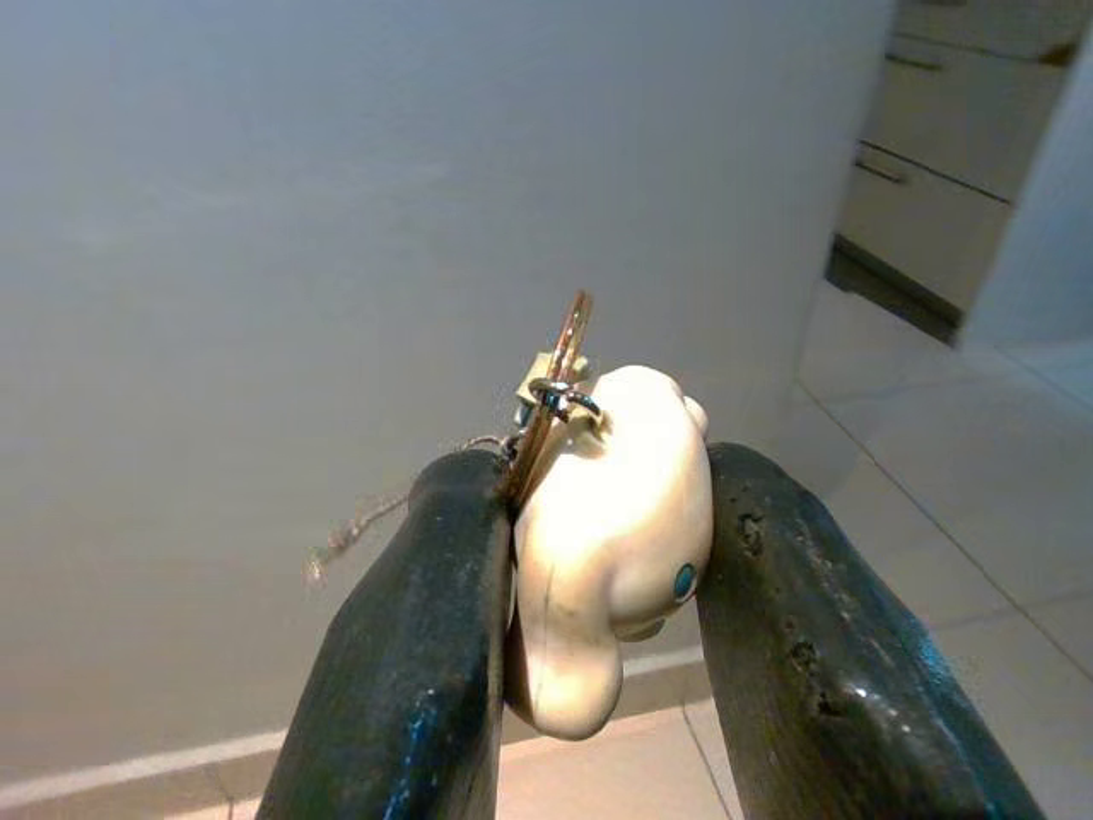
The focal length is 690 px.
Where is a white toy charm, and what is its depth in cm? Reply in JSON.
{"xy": [617, 516], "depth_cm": 7.3}
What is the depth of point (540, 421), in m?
0.080
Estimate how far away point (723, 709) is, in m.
0.078
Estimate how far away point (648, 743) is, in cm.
85.1
